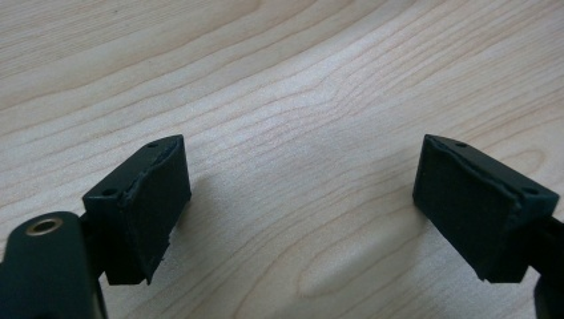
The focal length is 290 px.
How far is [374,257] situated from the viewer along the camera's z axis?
92mm

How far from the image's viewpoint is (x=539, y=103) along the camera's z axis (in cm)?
11.8

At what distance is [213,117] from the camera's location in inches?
4.46

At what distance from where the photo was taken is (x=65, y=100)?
0.116 meters

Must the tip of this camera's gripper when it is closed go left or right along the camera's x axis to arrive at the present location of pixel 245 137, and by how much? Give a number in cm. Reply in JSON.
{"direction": "left", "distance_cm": 2.4}

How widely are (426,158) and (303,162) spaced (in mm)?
40

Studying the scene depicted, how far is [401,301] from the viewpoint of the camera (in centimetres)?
8.7

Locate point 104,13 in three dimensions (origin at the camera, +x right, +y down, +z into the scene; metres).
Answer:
(-0.085, -0.070, 0.136)

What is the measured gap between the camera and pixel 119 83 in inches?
4.71

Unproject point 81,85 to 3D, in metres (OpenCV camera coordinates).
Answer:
(-0.083, -0.031, 0.119)

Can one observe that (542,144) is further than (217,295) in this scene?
Yes

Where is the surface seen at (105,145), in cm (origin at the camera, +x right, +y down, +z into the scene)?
(-6.6, -0.5, 10.8)

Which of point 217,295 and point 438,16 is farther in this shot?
point 438,16

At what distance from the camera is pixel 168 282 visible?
89mm

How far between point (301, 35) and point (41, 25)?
0.120 m

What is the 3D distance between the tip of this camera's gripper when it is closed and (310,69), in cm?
4.2

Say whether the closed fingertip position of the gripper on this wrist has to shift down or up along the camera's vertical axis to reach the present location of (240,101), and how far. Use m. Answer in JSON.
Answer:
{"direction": "up", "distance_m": 0.025}

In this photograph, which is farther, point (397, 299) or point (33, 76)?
point (33, 76)

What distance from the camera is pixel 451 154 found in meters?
0.076

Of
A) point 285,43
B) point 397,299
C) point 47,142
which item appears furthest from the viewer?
point 285,43

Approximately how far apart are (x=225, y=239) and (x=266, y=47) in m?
0.085

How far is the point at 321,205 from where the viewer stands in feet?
0.326

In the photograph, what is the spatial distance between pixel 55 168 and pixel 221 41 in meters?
0.083

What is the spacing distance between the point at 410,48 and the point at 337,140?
6.0cm

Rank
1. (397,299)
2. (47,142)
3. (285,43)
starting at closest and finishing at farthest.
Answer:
(397,299), (47,142), (285,43)

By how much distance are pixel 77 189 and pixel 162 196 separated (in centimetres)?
4.9

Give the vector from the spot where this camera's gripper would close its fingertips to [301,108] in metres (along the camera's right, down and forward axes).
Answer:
(-0.002, -0.022, 0.004)
